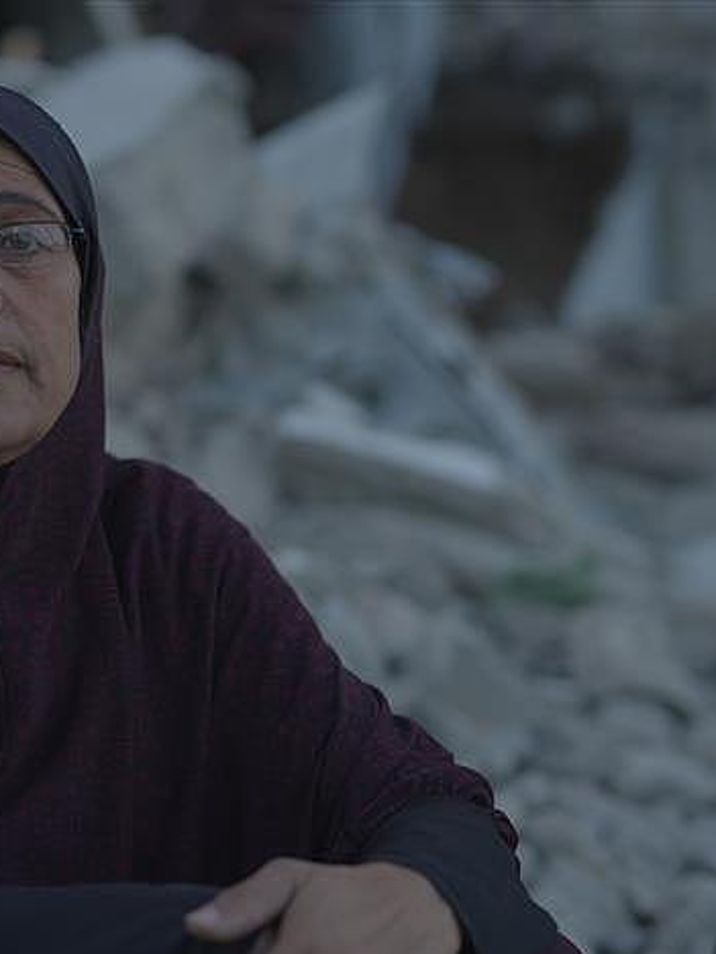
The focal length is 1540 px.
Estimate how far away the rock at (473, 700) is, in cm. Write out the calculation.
Endpoints: (423, 647), (530, 750)
Physical size ≈ 36.2 cm
Size in pixels = √((530 − 423)² + (750 − 647)²) = 149 px
Distance from the camera = focal length × physical size / size in pixels = 1540 × 36.2 / 149 = 374.1 cm
